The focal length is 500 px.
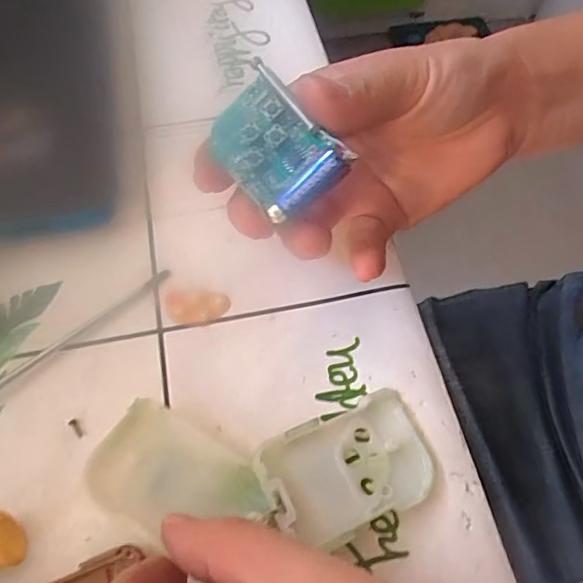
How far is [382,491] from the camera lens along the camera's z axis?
0.171m

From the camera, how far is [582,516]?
0.310 m

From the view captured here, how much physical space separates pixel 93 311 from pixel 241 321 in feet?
0.200

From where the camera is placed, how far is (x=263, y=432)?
0.606 ft

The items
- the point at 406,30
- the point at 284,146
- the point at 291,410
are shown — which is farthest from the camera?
the point at 406,30

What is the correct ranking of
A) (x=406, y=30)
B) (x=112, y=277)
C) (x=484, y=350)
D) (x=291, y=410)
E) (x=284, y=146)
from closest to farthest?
(x=284, y=146) → (x=291, y=410) → (x=112, y=277) → (x=484, y=350) → (x=406, y=30)

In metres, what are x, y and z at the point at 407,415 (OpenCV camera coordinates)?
(0.042, 0.045, 0.185)

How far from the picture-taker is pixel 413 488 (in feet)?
0.568

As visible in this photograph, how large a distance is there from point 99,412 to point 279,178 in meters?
0.108

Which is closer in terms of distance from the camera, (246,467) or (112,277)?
(246,467)

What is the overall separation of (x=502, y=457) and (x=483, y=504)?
195 mm

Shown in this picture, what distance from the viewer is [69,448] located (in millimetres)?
179

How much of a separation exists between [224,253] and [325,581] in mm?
137

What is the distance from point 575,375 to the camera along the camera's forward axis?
32.5 cm

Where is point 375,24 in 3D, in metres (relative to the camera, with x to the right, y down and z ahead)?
(0.226, -0.719, 1.360)

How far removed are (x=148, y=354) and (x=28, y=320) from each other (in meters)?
0.053

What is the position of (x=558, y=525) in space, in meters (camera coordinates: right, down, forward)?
(0.167, 0.147, 0.322)

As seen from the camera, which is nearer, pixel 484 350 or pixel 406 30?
pixel 484 350

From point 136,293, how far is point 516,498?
0.949 feet

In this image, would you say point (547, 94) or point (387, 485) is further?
point (547, 94)

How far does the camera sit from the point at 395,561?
0.544ft

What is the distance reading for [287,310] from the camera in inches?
8.15

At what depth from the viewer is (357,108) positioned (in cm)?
15.2
